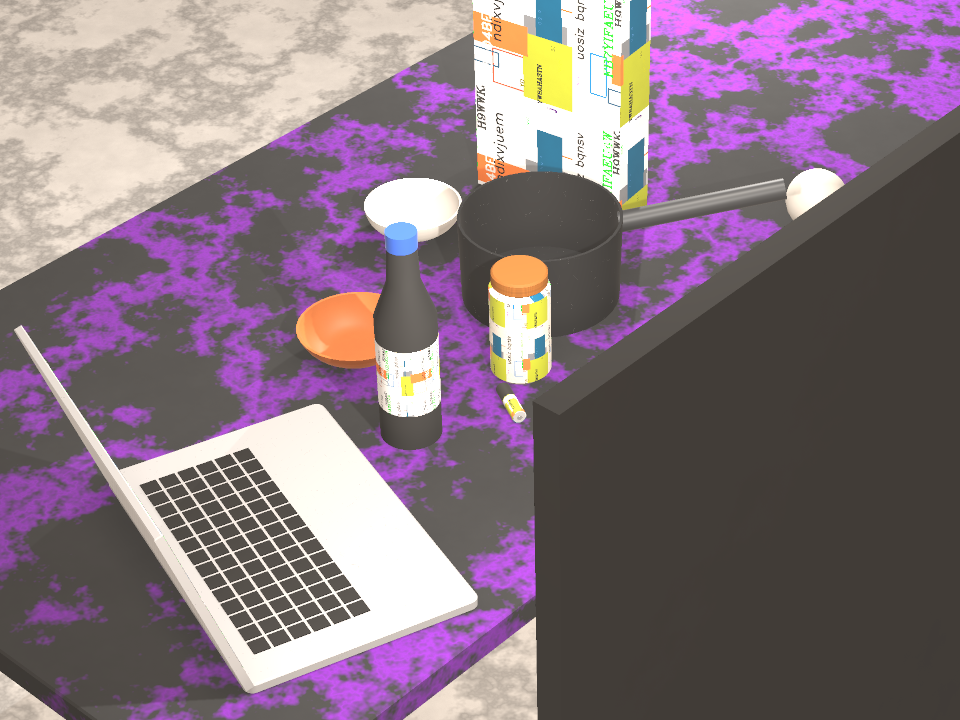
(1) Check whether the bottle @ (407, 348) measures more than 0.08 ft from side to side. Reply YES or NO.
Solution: YES.
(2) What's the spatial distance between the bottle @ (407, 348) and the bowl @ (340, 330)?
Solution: 0.8 ft.
